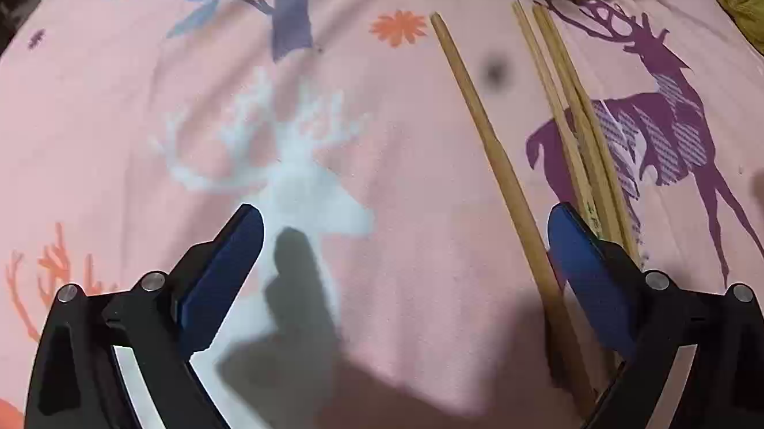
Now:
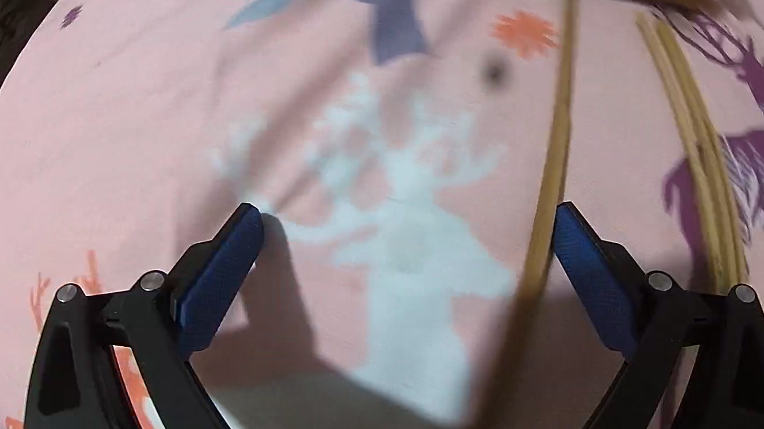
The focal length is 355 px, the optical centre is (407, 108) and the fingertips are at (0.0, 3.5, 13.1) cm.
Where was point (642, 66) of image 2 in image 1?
[513, 46]
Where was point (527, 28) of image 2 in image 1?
[401, 23]
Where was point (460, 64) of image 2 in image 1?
[339, 55]
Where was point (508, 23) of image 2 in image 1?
[384, 20]
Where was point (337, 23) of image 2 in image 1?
[246, 32]
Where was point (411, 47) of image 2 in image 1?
[301, 45]
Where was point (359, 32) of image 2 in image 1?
[263, 37]
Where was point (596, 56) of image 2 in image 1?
[466, 41]
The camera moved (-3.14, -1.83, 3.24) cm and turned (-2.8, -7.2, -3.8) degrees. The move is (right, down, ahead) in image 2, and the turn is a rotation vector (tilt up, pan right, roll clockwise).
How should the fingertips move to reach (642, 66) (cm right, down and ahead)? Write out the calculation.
In image 1: (513, 46)
Lens distortion: too large to triangulate
Estimated depth ≈ 14.6 cm
Right of the camera ≈ 11.6 cm
Down from the camera ≈ -2.0 cm
Offset = (right, down, depth) - fingertips = (11.6, -2.0, 14.6) - (0.0, 3.5, 13.1) = (11.6, -5.5, 1.5) cm
Would the fingertips close on that exact spot? no
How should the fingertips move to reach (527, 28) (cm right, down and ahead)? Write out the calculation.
In image 1: (401, 23)
Lens distortion: too large to triangulate
Estimated depth ≈ 15.7 cm
Right of the camera ≈ 5.6 cm
Down from the camera ≈ -3.8 cm
Offset = (right, down, depth) - fingertips = (5.6, -3.8, 15.7) - (0.0, 3.5, 13.1) = (5.6, -7.3, 2.6) cm
Would the fingertips close on that exact spot? no
